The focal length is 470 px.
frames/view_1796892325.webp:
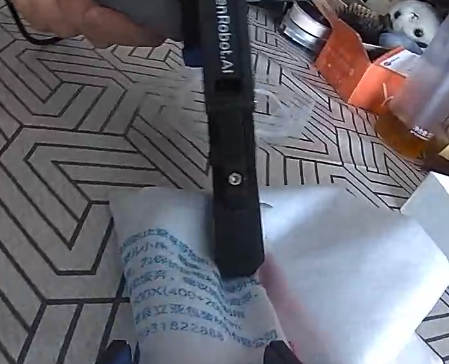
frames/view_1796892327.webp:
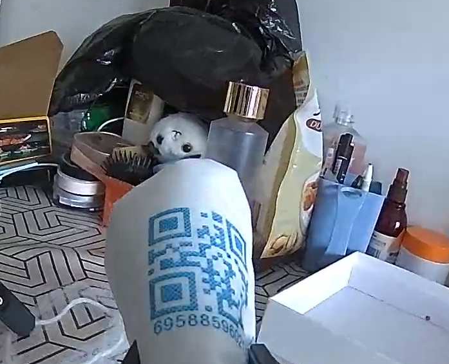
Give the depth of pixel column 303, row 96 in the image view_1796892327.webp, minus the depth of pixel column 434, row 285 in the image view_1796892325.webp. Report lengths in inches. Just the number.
9.1
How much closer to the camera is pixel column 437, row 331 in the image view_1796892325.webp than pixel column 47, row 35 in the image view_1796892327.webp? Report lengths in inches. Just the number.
14.7
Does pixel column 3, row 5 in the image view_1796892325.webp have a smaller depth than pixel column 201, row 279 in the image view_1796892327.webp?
no
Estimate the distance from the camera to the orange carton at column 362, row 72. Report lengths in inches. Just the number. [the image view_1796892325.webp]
18.7
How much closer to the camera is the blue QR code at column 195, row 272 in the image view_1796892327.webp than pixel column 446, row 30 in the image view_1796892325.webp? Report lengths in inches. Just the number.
10.8
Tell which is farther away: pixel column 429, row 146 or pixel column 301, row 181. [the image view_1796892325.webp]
pixel column 429, row 146
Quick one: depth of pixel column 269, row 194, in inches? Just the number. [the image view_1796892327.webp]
18.0
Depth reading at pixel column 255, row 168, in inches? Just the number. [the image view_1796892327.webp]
18.0
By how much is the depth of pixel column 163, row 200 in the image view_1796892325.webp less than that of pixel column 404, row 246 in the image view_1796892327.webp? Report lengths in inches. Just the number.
12.8
